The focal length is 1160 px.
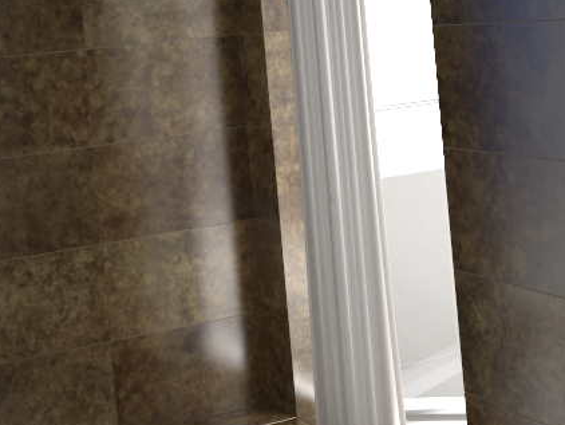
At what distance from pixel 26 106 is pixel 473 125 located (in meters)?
1.61

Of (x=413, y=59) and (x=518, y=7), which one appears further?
(x=413, y=59)

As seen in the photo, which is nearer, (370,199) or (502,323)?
(502,323)

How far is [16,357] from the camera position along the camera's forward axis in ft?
13.6

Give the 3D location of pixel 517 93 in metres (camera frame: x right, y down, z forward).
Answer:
(0.62, -0.32, 3.17)

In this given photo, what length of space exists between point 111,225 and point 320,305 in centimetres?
80

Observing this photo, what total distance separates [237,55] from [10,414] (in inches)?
61.2

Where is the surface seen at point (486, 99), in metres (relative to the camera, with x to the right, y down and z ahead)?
(0.56, -0.32, 3.28)

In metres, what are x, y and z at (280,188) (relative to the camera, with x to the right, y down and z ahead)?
(-0.01, -0.09, 4.39)

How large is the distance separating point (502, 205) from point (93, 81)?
1.61 m

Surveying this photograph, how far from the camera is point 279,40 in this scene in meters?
4.32

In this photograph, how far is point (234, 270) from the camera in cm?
456

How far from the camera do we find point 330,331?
411 cm

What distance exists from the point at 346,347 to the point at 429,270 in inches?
23.4

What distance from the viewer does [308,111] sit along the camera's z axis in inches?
157

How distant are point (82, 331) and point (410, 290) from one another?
48.0 inches

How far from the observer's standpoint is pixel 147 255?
437 cm

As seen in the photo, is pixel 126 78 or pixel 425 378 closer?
pixel 126 78

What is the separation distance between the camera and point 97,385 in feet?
14.2

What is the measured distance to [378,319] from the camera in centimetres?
383

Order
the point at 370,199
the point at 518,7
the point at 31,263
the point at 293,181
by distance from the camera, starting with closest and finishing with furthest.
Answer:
the point at 518,7 → the point at 370,199 → the point at 31,263 → the point at 293,181

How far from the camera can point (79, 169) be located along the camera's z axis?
4.19 meters

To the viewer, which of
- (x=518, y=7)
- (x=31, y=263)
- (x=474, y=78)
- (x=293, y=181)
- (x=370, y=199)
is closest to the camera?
(x=518, y=7)
